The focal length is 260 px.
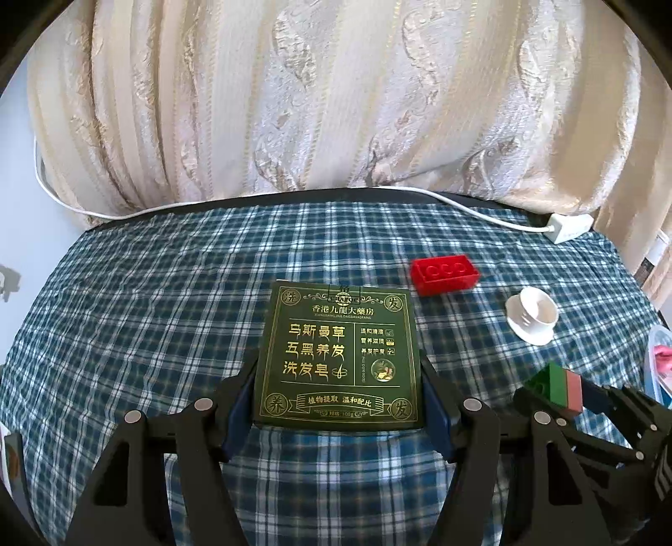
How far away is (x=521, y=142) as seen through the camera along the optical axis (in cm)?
24.6

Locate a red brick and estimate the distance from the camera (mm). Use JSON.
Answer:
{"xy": [444, 275], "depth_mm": 233}

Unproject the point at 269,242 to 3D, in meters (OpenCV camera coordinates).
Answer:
(-0.081, -0.051, 0.300)

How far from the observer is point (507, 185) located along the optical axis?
317 millimetres

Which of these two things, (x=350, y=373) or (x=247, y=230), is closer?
(x=350, y=373)

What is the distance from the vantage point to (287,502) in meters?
0.115

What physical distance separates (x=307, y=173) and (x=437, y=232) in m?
0.214

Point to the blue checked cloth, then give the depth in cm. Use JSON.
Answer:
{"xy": [167, 294], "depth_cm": 23.8}

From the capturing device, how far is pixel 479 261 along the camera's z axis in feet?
0.905

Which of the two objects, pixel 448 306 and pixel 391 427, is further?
pixel 448 306

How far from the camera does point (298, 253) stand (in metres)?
0.282

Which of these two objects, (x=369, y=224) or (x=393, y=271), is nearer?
(x=393, y=271)

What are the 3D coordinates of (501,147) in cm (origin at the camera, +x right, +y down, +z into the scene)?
(22.4, -18.8, 26.5)

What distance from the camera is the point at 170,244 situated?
303 mm

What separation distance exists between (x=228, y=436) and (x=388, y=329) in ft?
0.246

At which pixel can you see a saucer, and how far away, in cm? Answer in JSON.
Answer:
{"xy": [531, 339], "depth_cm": 19.2}

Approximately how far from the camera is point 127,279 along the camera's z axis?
0.838ft

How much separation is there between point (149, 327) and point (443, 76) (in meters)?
0.469

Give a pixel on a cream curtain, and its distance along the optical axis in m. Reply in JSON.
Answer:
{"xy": [336, 92], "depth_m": 0.278}

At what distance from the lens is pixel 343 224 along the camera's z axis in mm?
324

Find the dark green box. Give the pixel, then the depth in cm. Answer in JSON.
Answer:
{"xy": [338, 357], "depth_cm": 9.8}
